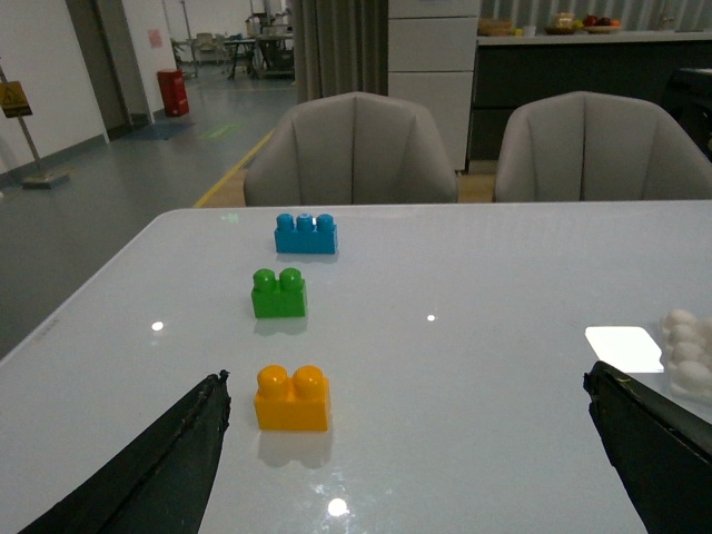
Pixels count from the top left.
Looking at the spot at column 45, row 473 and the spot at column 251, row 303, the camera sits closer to the spot at column 45, row 473.
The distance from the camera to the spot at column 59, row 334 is 55.7 cm.
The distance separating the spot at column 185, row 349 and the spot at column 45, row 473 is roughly 17.5 cm.
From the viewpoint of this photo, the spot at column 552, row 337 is 50.9 cm away.
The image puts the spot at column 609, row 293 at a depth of 58.7 cm.
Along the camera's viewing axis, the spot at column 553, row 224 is 80.3 cm out.
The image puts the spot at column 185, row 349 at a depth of 51.8 cm.
